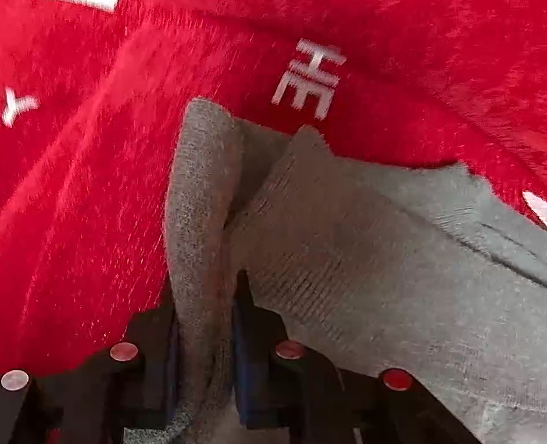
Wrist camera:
Out of the spot at pixel (344,356) and the spot at pixel (468,28), the one further from the camera is the spot at pixel (344,356).
Between the spot at pixel (65,303) and the spot at pixel (277,332), the one more in the foreground is the spot at pixel (277,332).
From the lens, the spot at pixel (360,396) is about 3.0 in away.
From the viewpoint of this photo, the spot at pixel (85,15) is 9.0 in away.
The distance from the camera to the spot at pixel (117,301) is 6.1 in.
